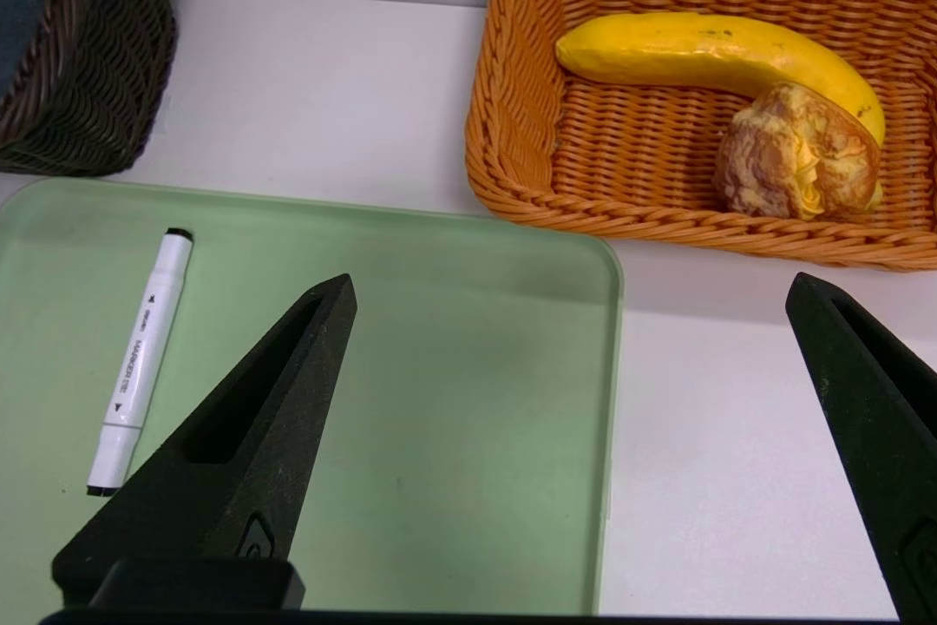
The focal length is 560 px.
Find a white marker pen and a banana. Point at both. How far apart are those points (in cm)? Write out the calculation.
White marker pen: pixel (128, 404), depth ≈ 30.1 cm
Banana: pixel (726, 53), depth ≈ 31.5 cm
Gap in the image plane ≈ 38.1 cm
Depth gap = 31.5 − 30.1 = 1.4 cm
Total distance = √(gap in the image plane² + depth gap²) = √(38.1² + 1.4²) = 38.1 cm
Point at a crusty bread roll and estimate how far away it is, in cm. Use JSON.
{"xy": [799, 148], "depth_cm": 26.6}
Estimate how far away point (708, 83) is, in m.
0.336
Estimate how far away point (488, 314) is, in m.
0.328
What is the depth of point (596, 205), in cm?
25.0
